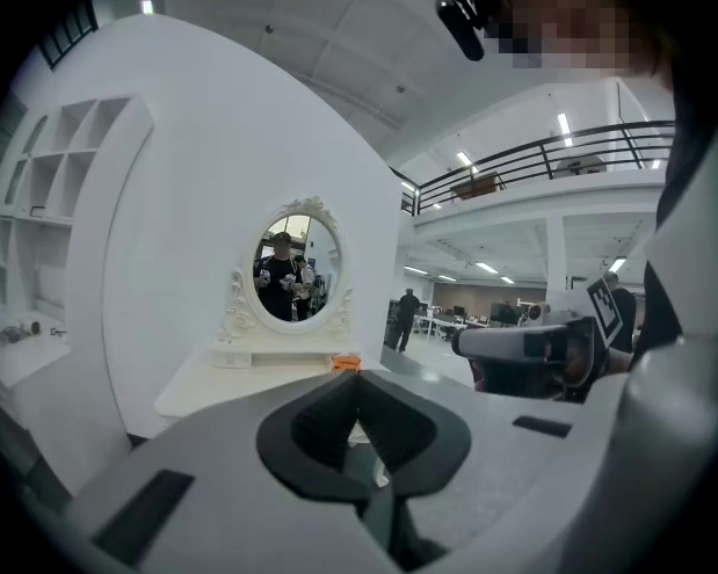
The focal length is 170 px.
Input: Where along the depth axis is point (x=425, y=289), counting from the camera? Roughly is fine.
Output: around 6.2 m
Input: Given point (x=363, y=157) and the table located at (x=244, y=386), return the one farther from the camera.
Output: point (x=363, y=157)
Input: Using depth, how far is point (x=486, y=306) from the table located at (x=244, y=386)? Roughly is fine.
Output: around 7.7 m
